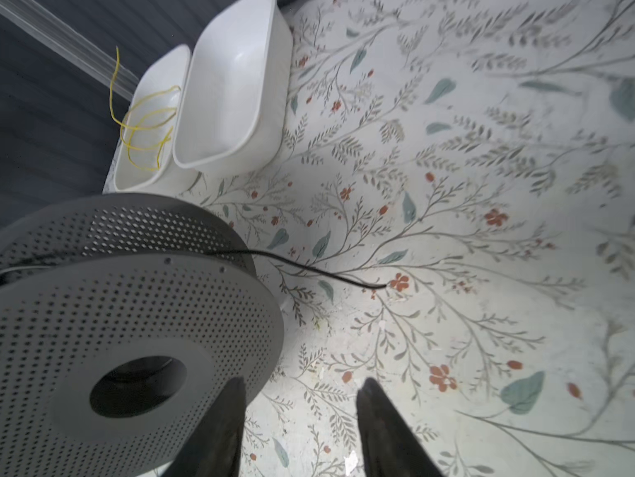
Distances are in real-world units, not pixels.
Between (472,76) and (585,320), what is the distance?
0.696 feet

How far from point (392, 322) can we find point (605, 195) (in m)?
0.173

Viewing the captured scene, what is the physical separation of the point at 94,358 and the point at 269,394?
187 mm

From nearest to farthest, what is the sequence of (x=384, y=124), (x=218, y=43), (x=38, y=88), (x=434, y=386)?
(x=434, y=386), (x=384, y=124), (x=218, y=43), (x=38, y=88)

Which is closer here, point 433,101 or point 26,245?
point 26,245

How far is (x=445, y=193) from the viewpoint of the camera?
25.7cm

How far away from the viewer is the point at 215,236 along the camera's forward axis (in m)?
0.213

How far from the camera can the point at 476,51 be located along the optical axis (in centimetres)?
27.6

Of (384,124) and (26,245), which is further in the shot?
(384,124)

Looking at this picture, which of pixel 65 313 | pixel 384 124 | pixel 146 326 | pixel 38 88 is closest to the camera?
pixel 65 313

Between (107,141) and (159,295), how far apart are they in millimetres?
759

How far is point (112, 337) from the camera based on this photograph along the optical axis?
0.144 m

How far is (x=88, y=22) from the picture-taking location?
0.567 meters

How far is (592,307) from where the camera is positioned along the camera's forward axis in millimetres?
194

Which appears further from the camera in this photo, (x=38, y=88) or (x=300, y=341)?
(x=38, y=88)

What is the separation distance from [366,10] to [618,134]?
295 millimetres

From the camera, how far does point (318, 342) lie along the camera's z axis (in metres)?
0.280

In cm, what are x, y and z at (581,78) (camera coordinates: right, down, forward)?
(20.7, -11.7, 22.9)

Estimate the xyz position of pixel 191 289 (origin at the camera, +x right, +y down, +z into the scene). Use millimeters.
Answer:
(-71, 26, 152)

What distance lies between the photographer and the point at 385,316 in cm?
25.6

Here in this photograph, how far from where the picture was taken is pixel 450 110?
0.900ft

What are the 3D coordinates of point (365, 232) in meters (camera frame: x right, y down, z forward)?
(0.047, -0.005, 0.286)

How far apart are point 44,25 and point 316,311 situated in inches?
32.06
